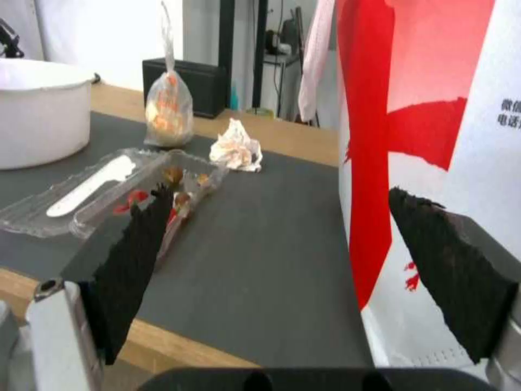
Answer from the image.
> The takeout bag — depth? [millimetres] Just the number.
162
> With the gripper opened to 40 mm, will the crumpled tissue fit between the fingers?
no
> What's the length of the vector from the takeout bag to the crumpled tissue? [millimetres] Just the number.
357
